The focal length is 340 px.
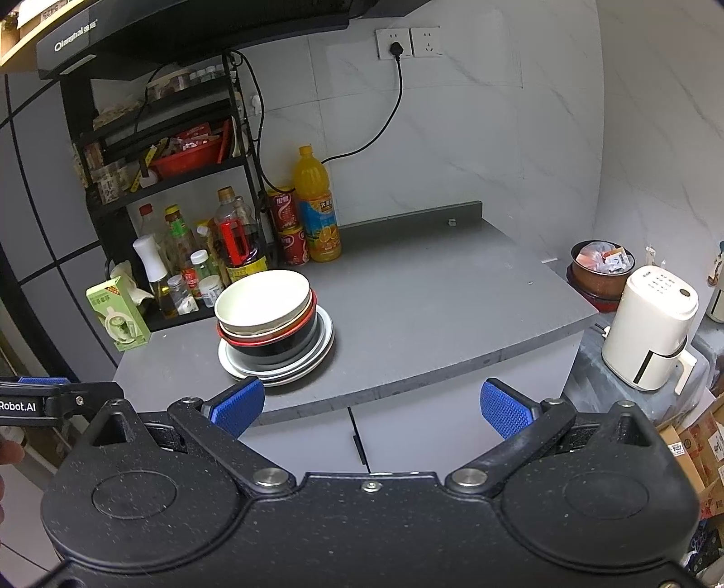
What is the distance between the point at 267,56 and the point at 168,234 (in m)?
0.43

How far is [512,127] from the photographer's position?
722mm

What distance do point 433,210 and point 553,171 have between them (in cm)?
40.0

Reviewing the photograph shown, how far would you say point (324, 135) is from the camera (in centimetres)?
67.4

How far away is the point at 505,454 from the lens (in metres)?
0.06

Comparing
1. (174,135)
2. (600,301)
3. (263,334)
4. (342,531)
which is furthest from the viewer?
(600,301)

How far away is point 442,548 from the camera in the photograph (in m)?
0.04

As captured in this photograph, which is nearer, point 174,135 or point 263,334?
point 263,334

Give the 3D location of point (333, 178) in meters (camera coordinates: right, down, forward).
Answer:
(-0.083, -0.284, 0.735)

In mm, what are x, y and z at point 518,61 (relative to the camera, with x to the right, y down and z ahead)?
(376, -605, 618)

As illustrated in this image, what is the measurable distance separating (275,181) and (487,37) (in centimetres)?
62.5

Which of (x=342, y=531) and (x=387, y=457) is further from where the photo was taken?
(x=387, y=457)

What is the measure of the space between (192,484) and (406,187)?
802 mm

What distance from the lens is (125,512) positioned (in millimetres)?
36

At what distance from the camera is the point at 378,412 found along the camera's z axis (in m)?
0.47

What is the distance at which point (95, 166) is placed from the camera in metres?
0.48

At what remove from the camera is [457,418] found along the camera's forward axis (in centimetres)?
52.2

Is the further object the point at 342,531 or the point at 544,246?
the point at 544,246

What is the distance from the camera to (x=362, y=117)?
665 mm

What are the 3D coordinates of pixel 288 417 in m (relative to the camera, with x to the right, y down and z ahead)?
(-0.114, 0.164, 0.441)

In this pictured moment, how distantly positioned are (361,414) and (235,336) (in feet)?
0.69

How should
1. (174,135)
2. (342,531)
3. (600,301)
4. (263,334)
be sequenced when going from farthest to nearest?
1. (600,301)
2. (174,135)
3. (263,334)
4. (342,531)

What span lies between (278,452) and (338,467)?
0.12 metres
